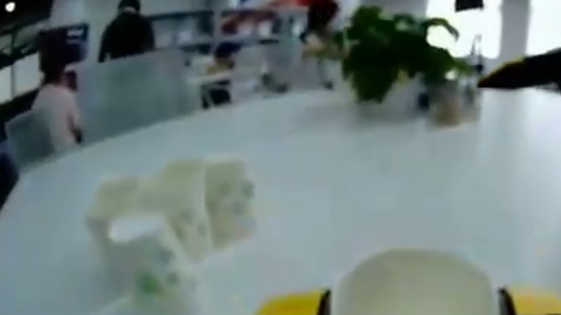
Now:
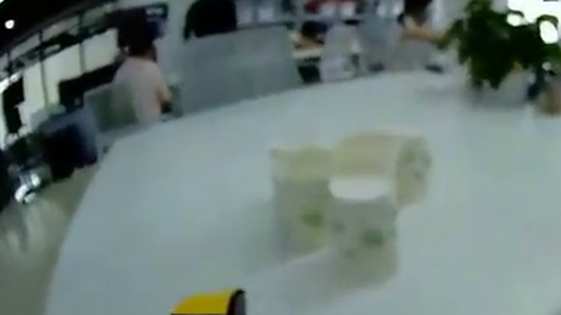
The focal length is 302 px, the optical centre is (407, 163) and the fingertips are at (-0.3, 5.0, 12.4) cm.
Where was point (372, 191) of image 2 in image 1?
[136, 231]
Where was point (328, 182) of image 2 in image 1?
[113, 222]
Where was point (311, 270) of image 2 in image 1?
out of view
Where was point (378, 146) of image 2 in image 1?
[187, 176]
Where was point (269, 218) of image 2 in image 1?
[98, 258]
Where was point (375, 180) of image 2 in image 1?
[152, 216]
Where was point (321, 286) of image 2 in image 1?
out of view
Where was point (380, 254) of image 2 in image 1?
[167, 300]
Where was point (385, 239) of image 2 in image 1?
[162, 284]
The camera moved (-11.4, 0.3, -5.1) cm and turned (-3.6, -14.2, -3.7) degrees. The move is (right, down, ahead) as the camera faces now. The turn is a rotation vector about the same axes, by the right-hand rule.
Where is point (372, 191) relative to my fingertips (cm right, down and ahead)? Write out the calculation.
Same point in image 1: (136, 231)
Lens distortion: too large to triangulate
Estimated depth ≈ 23.0 cm
Right of the camera = (x - centre x) * depth / focal length = (372 - 407) * 23.0 / 302 = -2.7 cm
Down from the camera = (y - centre y) * depth / focal length = (191 - 163) * 23.0 / 302 = 2.1 cm
From the fingertips = (right, down, depth) - fingertips = (-2.7, 2.1, 23.0) - (-0.3, 5.0, 12.4) = (-2.4, -2.9, 10.6) cm
Would the fingertips close on that exact spot? no
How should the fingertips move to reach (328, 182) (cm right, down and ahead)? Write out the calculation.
Same point in image 1: (113, 222)
Lens distortion: too large to triangulate
Estimated depth ≈ 26.6 cm
Right of the camera = (x - centre x) * depth / focal length = (328 - 407) * 26.6 / 302 = -7.0 cm
Down from the camera = (y - centre y) * depth / focal length = (182 - 163) * 26.6 / 302 = 1.7 cm
From the fingertips = (right, down, depth) - fingertips = (-7.0, 1.7, 26.6) - (-0.3, 5.0, 12.4) = (-6.7, -3.3, 14.2) cm
Would the fingertips close on that exact spot? no
